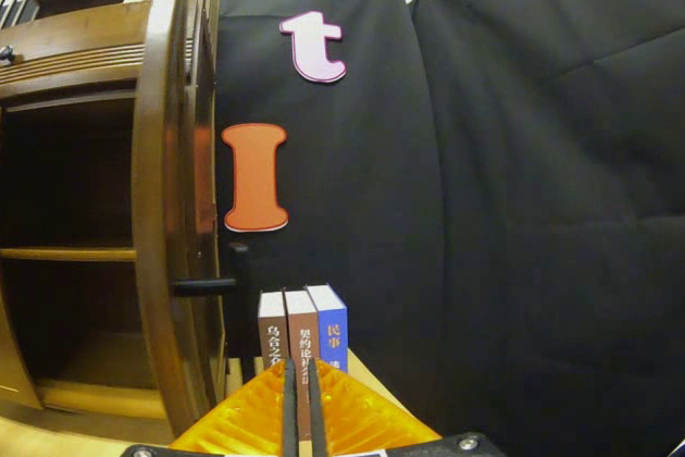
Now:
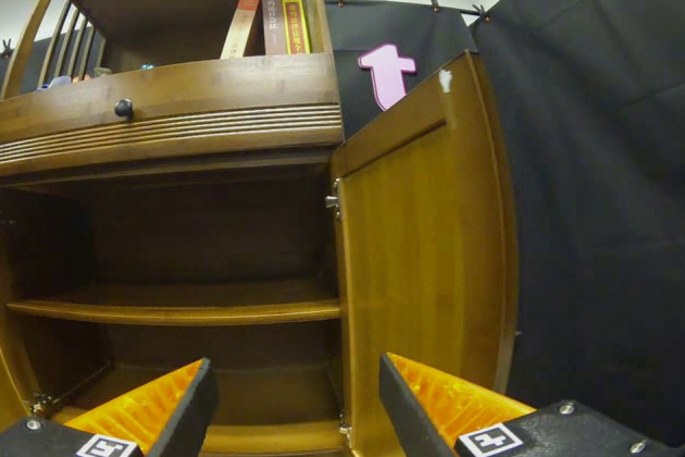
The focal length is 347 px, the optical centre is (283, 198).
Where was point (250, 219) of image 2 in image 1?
hidden
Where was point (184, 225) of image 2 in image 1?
[82, 181]
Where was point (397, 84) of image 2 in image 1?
[318, 49]
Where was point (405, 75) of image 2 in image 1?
[328, 41]
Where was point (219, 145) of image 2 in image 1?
[69, 81]
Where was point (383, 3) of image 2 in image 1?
out of view
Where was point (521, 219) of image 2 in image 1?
[445, 193]
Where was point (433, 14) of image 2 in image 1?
out of view
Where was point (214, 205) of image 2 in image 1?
[111, 161]
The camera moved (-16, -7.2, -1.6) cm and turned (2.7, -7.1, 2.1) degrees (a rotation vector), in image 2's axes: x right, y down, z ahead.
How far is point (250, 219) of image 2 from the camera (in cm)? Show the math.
Same point in image 1: hidden, so can't triangulate
Estimated depth ≈ 85.6 cm
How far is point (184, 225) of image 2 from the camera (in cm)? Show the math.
Same point in image 1: (82, 181)
Lens distortion: too large to triangulate
Estimated depth ≈ 84.5 cm
